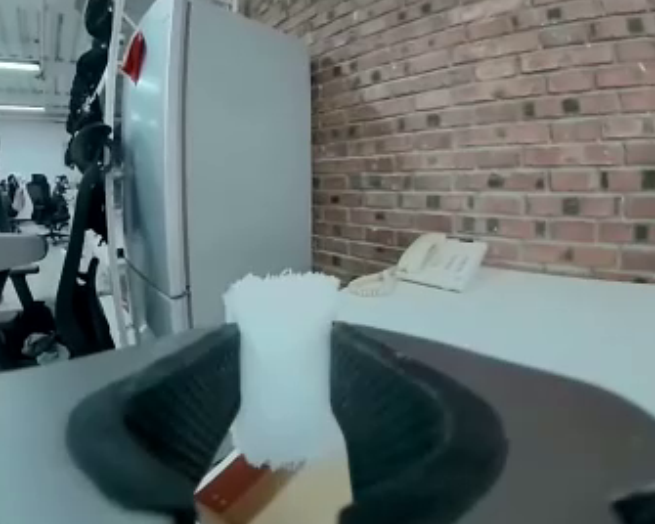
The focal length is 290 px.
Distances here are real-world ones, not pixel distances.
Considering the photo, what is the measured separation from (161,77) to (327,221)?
29.15 inches

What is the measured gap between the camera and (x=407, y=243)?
0.912 m

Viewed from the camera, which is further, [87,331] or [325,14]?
[325,14]

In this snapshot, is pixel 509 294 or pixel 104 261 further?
pixel 104 261

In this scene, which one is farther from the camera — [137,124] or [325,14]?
[325,14]

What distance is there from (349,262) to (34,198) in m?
5.666

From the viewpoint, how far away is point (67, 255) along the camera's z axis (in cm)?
63.5

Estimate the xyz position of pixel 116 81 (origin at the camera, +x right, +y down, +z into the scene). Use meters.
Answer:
(-0.808, -0.657, 0.806)

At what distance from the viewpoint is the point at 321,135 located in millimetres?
1019

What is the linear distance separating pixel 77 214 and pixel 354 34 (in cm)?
104.5

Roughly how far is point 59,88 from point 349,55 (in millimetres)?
5759

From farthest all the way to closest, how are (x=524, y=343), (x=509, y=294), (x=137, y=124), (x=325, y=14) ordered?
(x=325, y=14)
(x=137, y=124)
(x=509, y=294)
(x=524, y=343)

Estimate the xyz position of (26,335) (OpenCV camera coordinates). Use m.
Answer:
(-0.858, 0.280, 0.631)

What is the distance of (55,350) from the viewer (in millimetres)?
651

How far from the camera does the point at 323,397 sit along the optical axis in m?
0.122

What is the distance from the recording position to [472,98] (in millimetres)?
675

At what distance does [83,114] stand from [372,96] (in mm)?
1211

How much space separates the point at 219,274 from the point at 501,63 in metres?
0.943

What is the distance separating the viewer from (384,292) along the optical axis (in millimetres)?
635

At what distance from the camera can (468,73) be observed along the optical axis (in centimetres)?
65.8

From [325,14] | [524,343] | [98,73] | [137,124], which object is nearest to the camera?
[524,343]

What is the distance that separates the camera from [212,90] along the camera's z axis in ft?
2.115

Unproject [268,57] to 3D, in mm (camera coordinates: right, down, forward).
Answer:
(-172, -628, 756)
